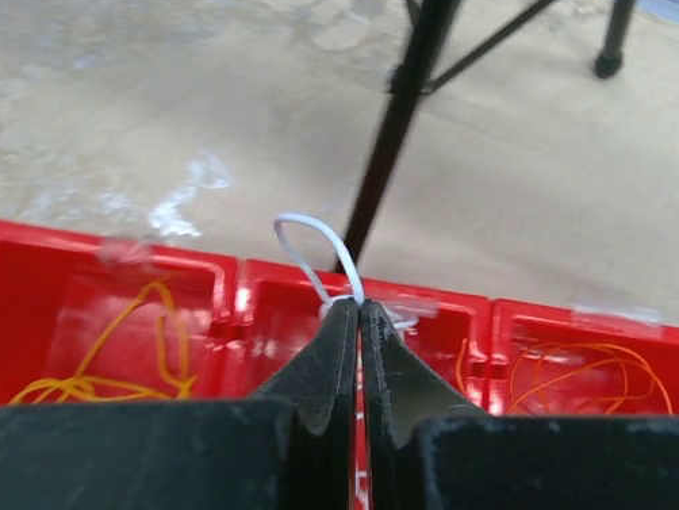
Question: Which sits further from the lens, the spot at [564, 129] or the spot at [311, 375]? Answer in a sentence.
Answer: Depth comparison of the spot at [311, 375] and the spot at [564, 129]: the farther is the spot at [564, 129].

Question: How much larger is the depth of the spot at [214, 218] than that of the spot at [584, 464]? Roughly is fine. Answer in a sentence.
Answer: From the viewpoint, the spot at [214, 218] is farther than the spot at [584, 464] by approximately 30 centimetres.

Question: From the spot at [584, 464], how far is the spot at [311, 375]? Roughly is fine. Answer in a sentence.
Answer: Going straight from the spot at [584, 464] to the spot at [311, 375] covers 6 centimetres.

